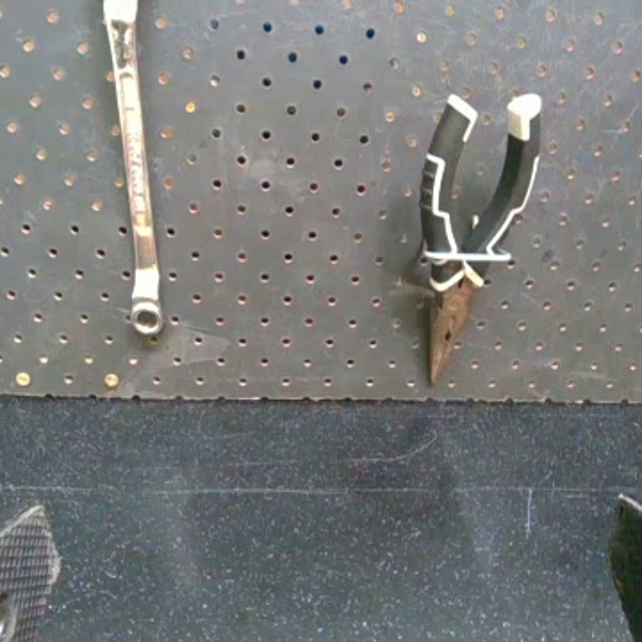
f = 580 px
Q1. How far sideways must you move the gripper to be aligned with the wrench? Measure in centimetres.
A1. 10.6 left

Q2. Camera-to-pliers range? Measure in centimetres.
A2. 29.7

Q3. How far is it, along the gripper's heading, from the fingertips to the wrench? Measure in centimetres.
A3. 22.4

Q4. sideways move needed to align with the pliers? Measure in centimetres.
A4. 6.7 right

